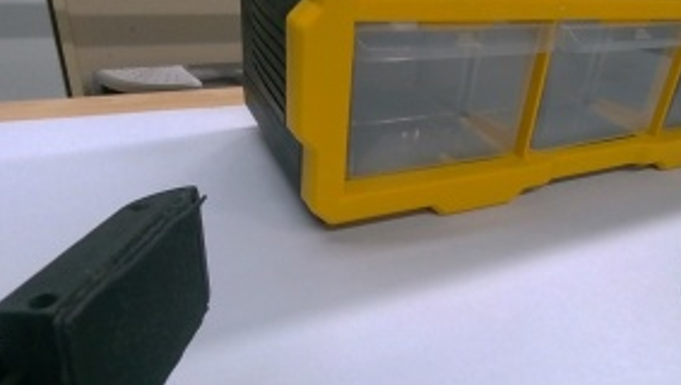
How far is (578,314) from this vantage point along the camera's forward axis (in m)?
0.231

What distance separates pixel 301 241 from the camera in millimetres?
271

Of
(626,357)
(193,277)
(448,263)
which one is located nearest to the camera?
(193,277)

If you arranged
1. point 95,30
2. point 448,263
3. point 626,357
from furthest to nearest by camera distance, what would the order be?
1. point 95,30
2. point 448,263
3. point 626,357

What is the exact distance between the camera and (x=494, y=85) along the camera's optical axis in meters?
0.279

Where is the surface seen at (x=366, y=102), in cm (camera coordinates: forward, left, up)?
(25.5, -1.3, 4.4)

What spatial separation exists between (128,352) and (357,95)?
0.193 metres

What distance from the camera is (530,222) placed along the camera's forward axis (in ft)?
0.965

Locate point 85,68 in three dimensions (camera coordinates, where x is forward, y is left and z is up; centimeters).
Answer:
(130.0, 60.8, 29.8)

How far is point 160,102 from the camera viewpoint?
42.9 cm

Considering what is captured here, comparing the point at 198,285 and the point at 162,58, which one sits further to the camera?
the point at 162,58

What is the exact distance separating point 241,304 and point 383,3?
5.62 inches

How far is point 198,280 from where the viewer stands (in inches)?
3.78

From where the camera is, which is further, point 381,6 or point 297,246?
point 297,246

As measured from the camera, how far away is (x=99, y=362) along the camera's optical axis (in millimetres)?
69

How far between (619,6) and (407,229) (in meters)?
0.172

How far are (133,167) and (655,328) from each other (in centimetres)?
29.5

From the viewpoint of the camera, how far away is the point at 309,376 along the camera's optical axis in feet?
0.651

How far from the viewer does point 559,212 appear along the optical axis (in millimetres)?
304

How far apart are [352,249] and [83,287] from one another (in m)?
0.204

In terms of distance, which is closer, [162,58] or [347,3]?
[347,3]

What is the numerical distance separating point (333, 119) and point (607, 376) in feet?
0.514

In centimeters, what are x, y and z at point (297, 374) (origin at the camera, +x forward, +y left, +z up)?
(19.9, 1.6, -6.8)
